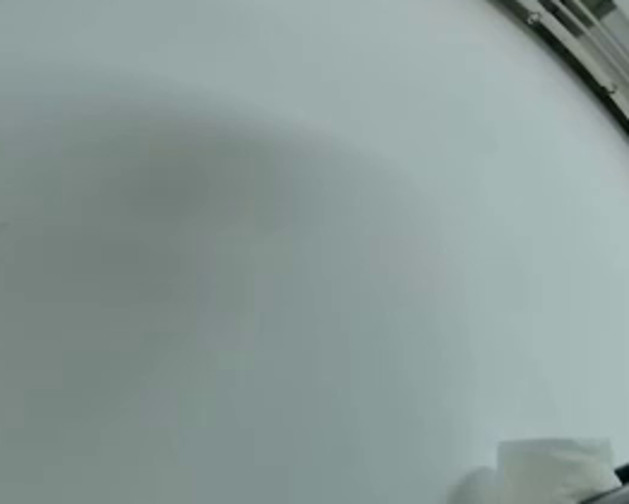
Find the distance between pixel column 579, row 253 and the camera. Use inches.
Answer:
15.6 inches
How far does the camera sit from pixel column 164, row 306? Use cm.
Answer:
14.5 centimeters
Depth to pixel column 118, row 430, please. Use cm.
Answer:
11.0 centimeters
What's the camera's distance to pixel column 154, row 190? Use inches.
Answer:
6.9 inches
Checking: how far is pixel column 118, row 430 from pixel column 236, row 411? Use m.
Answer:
0.047 meters
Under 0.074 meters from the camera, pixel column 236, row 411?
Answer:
No
